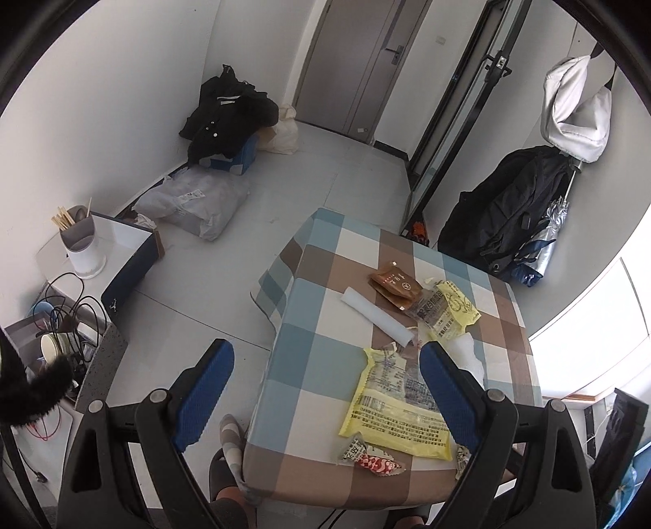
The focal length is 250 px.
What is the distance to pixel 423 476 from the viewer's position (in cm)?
18.1

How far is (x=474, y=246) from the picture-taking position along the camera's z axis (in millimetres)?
519

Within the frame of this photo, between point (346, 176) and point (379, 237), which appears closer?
point (379, 237)

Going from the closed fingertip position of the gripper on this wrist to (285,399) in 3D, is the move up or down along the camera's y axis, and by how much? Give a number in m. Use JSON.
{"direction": "down", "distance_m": 0.074}

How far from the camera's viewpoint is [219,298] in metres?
0.721

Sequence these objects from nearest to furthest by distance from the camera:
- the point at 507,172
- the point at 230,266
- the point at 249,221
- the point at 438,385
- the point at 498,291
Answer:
1. the point at 438,385
2. the point at 498,291
3. the point at 507,172
4. the point at 230,266
5. the point at 249,221

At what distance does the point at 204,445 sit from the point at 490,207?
0.867 metres

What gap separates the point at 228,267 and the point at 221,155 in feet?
2.274

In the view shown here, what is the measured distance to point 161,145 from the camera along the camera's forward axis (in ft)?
2.557

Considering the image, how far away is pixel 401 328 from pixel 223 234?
2.637ft

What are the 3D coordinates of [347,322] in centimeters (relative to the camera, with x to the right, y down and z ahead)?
(2.5, 5.0, 27.8)

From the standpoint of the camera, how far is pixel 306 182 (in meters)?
1.311

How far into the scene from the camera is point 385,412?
21.3 centimetres

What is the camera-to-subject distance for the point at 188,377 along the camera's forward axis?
74 millimetres

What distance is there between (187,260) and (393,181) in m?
1.516

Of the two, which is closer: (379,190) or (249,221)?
(249,221)

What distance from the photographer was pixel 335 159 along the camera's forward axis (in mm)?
1663

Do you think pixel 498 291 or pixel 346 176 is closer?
pixel 498 291

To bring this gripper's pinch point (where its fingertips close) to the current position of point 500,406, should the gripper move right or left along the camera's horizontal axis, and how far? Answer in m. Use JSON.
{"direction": "right", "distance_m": 0.056}

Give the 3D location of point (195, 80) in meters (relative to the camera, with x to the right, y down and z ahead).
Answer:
(-0.568, -0.864, 0.731)

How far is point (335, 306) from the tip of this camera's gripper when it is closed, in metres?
0.157

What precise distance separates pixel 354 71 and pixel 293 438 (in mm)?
2532

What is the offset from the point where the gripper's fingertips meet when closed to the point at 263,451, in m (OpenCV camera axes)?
(-0.051, 0.108, 0.037)

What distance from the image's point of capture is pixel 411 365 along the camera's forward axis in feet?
0.848

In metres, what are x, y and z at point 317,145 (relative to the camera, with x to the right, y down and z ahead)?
(-0.059, -1.034, 1.768)

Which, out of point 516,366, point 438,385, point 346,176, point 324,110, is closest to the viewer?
point 438,385

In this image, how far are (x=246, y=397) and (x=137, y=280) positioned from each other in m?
0.416
